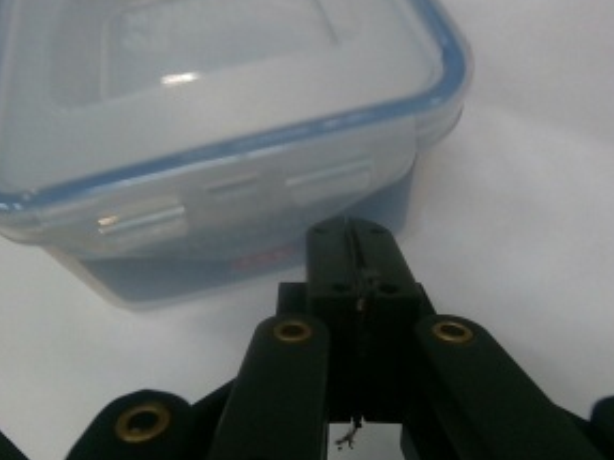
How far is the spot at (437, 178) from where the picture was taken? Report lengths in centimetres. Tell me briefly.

17.7 centimeters, roughly.

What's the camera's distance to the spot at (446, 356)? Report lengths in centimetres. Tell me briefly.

Looks like 6.5 centimeters.

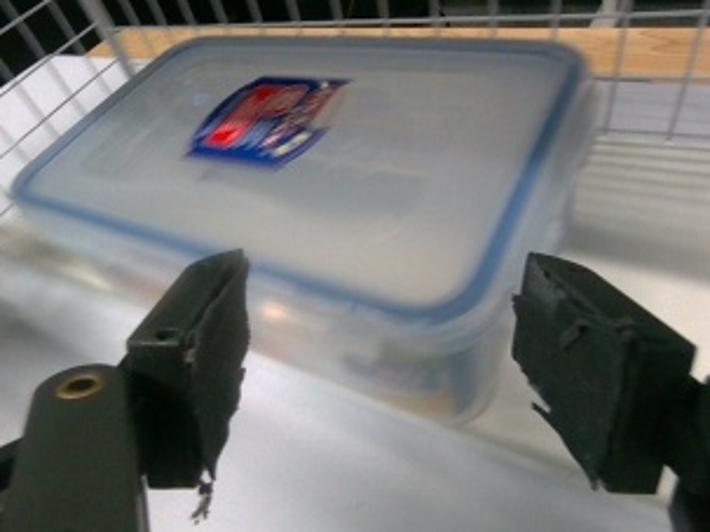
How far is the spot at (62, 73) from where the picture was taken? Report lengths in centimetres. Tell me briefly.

47.2 centimeters, roughly.

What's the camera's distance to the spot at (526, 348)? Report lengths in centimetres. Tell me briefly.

Looks like 9.7 centimeters.

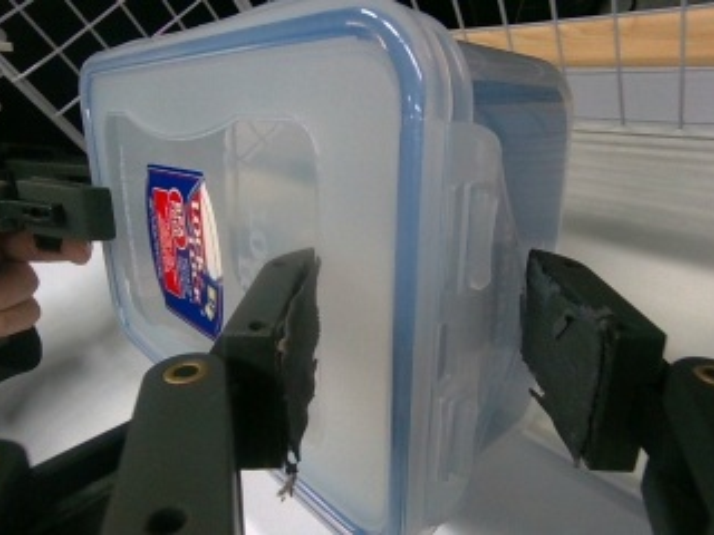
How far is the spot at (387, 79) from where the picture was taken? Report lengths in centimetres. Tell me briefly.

7.5 centimeters, roughly.

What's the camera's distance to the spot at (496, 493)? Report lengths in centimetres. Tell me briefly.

Looks like 16.5 centimeters.

